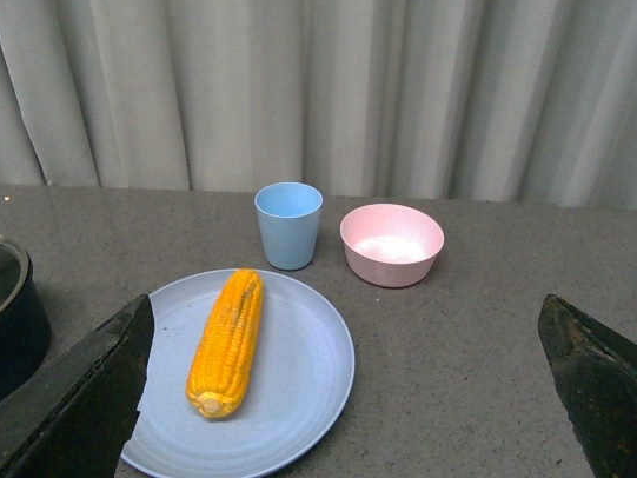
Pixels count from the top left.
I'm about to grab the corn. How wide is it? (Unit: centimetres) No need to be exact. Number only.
5
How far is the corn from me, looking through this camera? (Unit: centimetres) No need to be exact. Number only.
37
